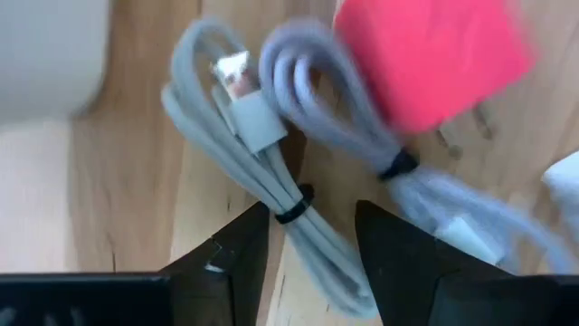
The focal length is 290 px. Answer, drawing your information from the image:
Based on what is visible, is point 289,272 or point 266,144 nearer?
point 266,144

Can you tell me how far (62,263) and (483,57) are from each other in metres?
0.17

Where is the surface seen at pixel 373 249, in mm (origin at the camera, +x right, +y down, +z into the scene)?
(25, 25, 88)

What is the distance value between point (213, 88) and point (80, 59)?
42 millimetres

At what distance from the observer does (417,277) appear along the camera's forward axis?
0.213 feet

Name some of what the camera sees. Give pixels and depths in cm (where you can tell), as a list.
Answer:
- grey cable [270, 172]
- pink block [425, 54]: 6.6 cm

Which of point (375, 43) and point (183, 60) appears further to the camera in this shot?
point (183, 60)

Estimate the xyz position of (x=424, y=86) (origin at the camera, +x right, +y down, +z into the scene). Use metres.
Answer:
(0.031, -0.018, 0.068)

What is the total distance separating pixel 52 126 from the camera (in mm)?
110

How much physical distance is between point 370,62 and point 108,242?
0.12 metres

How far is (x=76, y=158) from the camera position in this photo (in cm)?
11.2

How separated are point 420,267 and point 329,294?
0.05m

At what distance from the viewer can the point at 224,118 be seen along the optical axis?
0.09 m

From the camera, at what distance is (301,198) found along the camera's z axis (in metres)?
0.10

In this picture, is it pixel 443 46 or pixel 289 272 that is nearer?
pixel 443 46

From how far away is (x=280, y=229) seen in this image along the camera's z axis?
0.12m

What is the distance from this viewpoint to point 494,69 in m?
0.07

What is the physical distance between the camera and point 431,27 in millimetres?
64
